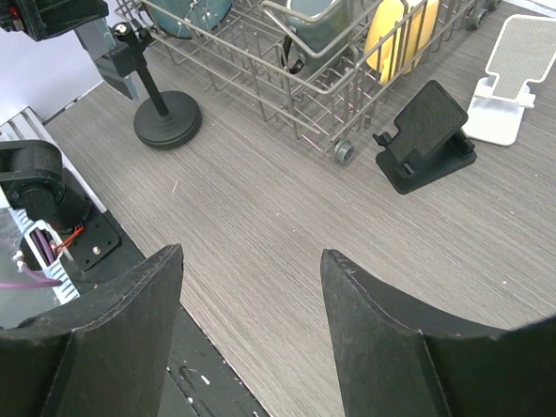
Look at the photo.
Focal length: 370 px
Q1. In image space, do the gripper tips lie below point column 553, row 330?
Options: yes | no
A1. no

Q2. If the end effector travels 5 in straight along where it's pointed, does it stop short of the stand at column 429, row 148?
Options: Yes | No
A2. Yes

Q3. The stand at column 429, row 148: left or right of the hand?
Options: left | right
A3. right

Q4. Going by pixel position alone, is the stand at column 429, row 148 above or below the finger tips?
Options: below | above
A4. above

